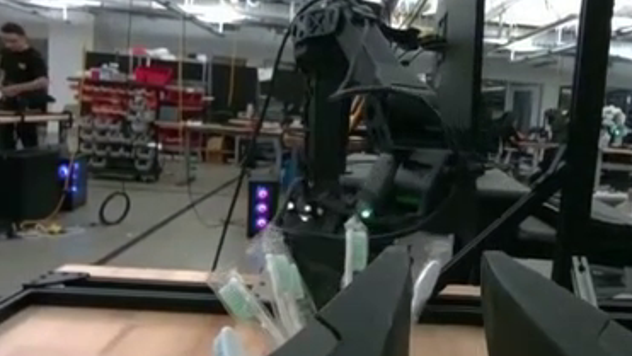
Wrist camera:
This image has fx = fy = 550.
- nearer the camera? pixel (164, 43) or pixel (540, 79)
= pixel (540, 79)
- What's the camera depth reading for pixel (494, 298) (feet)? Leave out the unit.
= 0.3
- Range to pixel (77, 57) (feet)? Leave out the unit.
= 16.5
- camera to pixel (263, 28) distance pls
Give it in feet. Leave out the unit.
= 16.1
- How far from the camera would you say pixel (96, 70) is (feet)? Leave out the unit.
= 15.3
- Tell me how far into the scene pixel (58, 178) sits, measured from the camera. Give it in feet. Leave out the unit.
= 12.8
- What's the straight distance from pixel (58, 178) over to pixel (77, 57) (feet)? Leave out the unit.
= 5.1
